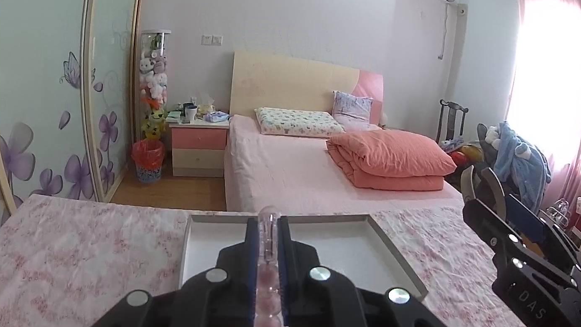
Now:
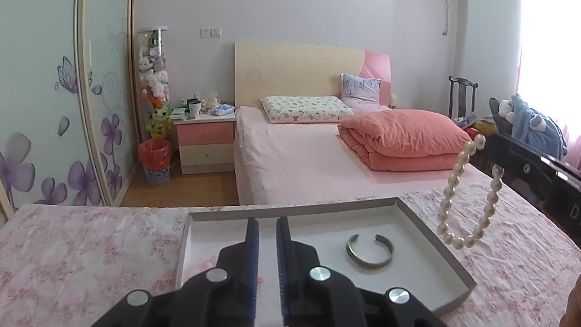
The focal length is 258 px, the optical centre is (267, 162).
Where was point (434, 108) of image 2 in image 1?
[422, 130]
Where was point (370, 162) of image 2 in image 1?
[354, 179]
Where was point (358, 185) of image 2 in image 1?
[339, 200]
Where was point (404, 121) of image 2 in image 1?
[390, 142]
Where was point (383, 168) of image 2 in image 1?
[366, 186]
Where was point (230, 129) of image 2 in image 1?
[223, 136]
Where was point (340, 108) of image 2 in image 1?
[330, 124]
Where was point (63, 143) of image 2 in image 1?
[63, 136]
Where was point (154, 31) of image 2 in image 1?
[158, 33]
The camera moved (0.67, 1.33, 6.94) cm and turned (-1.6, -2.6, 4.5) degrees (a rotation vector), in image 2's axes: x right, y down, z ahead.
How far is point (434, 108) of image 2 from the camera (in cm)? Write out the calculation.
Match in image 1: (422, 130)
Lens distortion: too large to triangulate
Depth ~ 258.3 cm
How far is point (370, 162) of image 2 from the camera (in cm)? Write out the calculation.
Match in image 1: (354, 179)
Lens distortion: too large to triangulate
Depth ~ 123.6 cm
